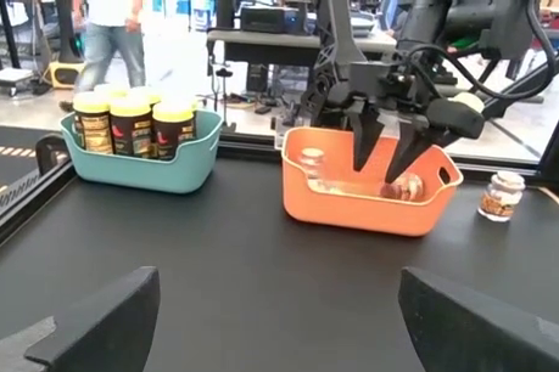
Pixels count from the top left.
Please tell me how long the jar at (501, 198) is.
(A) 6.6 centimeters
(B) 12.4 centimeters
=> A
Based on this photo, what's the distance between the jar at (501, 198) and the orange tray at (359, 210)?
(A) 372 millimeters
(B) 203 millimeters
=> B
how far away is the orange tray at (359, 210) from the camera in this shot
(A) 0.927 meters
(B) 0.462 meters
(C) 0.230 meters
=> B
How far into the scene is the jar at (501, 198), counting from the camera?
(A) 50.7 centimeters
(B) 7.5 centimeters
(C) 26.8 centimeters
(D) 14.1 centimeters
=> A
